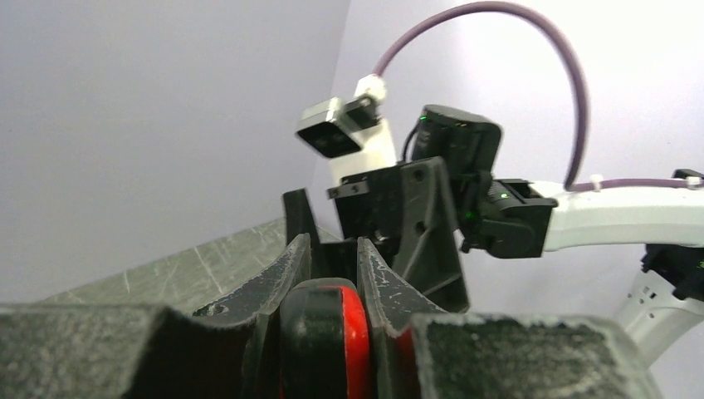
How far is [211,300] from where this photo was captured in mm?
674

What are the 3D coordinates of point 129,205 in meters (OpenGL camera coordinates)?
(-0.403, -0.007, -0.647)

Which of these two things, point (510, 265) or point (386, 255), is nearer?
point (386, 255)

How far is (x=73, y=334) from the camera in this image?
3.3 centimetres

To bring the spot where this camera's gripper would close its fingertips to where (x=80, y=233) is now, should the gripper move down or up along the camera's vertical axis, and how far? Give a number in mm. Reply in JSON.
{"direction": "down", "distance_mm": 35}

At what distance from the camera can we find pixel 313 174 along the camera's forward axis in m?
1.064

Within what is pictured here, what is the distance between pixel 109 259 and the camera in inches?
25.85

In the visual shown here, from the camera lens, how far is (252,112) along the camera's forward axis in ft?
2.584

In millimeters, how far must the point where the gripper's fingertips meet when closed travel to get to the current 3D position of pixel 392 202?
111

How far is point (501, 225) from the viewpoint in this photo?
1.016 ft

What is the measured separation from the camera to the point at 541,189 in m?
0.352

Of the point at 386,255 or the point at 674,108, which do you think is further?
the point at 674,108

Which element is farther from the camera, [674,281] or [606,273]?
[606,273]

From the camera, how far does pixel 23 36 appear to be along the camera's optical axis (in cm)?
44.6

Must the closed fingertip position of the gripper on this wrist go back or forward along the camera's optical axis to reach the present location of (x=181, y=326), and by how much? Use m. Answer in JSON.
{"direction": "back", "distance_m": 0.115}

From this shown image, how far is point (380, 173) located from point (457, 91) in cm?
60.4

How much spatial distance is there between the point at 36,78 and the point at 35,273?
0.306 m

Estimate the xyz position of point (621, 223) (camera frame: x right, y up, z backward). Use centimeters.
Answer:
(25.6, -2.0, -33.6)

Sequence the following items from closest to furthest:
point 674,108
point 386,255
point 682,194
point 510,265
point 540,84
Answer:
point 386,255 < point 682,194 < point 674,108 < point 540,84 < point 510,265

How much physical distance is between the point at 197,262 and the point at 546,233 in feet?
2.214

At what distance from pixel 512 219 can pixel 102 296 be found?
0.670 meters

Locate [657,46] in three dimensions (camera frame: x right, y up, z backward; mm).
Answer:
(502, 253, -581)

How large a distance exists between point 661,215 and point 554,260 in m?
0.441

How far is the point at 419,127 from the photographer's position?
0.316 meters

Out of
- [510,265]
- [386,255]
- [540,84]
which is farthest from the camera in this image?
[510,265]

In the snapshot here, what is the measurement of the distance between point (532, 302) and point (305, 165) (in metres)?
0.664

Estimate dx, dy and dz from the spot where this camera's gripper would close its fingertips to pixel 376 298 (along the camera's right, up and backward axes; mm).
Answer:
(12, -5, 65)
